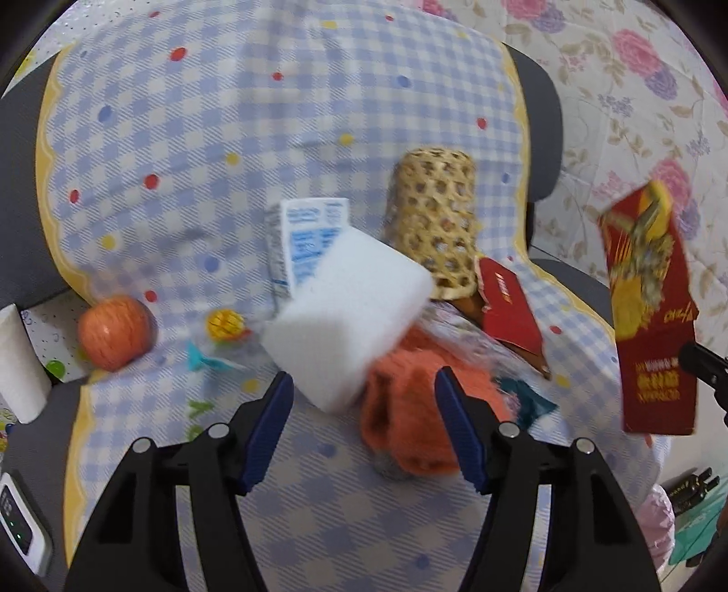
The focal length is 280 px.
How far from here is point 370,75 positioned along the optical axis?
0.207 m

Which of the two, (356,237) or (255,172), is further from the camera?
(255,172)

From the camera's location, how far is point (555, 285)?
32.6cm

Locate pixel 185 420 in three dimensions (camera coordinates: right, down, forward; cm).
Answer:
(-12.7, 8.1, 15.9)

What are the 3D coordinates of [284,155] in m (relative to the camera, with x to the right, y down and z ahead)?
(-0.070, -0.134, 0.215)

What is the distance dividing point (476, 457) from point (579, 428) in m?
0.174

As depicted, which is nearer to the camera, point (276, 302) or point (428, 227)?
point (428, 227)

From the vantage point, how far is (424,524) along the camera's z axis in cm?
11.2

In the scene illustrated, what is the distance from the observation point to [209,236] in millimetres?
216

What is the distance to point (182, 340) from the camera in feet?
0.778

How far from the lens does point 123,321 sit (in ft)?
0.602

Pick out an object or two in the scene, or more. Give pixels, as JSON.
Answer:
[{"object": "thin red packet", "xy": [650, 314]}]

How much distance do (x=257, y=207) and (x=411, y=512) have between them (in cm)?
25.3

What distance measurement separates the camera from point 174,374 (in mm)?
190

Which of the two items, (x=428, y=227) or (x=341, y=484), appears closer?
(x=341, y=484)

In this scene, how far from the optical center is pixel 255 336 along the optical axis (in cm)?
23.1

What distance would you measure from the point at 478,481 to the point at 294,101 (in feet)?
0.931

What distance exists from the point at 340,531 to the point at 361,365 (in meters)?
0.094
